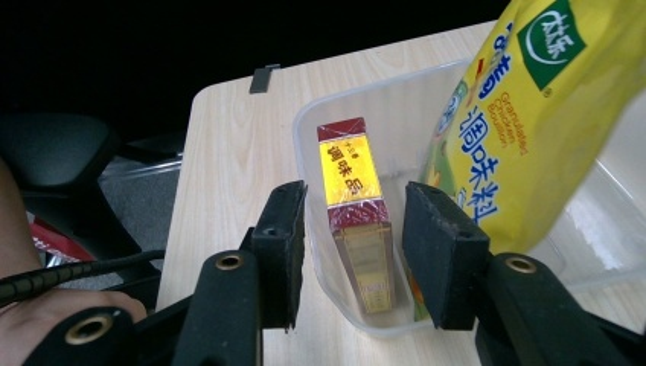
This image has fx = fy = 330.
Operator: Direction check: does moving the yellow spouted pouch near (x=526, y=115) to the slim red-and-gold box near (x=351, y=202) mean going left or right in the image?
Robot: left
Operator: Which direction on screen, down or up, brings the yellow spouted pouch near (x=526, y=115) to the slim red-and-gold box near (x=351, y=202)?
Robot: down
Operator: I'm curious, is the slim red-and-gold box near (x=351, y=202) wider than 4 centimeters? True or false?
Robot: false
